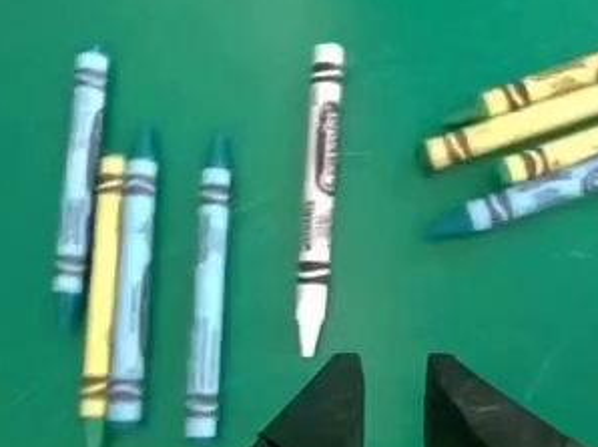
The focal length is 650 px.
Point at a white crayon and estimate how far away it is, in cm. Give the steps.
Location: (320, 195)
Endpoints: (308, 356), (329, 42)
Span in pixels = sqrt((329 - 308)^2 + (356 - 42)^2) = 315 px
True span ≈ 9.4 cm
Depth = focal length * true span / span in pixels = 650 * 9.4 / 315 = 19.4 cm
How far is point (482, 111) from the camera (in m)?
0.185
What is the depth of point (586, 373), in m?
0.171
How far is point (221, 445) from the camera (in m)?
0.182
